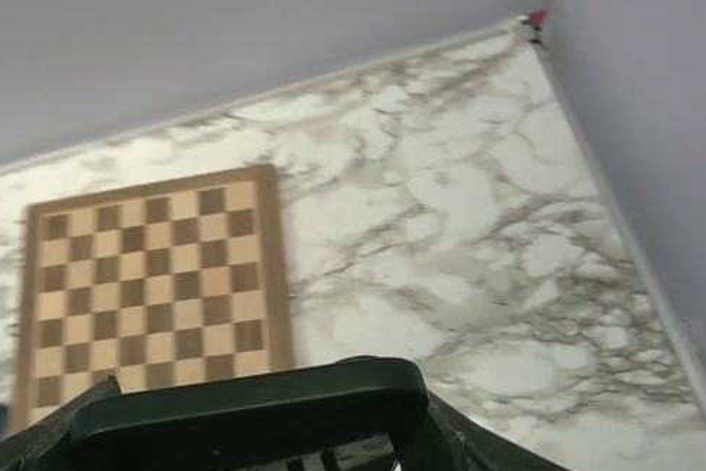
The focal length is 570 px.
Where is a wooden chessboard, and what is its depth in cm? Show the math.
Location: (155, 285)
Opposite edges: (20, 318), (285, 273)
Apparent size = √((285 - 20)² + (318 - 273)²) = 269 px
Physical size ≈ 28.2 cm
Distance = focal length × physical size / apparent size = 570 × 28.2 / 269 = 59.8 cm
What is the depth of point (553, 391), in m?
0.51
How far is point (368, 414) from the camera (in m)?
0.11
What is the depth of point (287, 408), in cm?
10.4
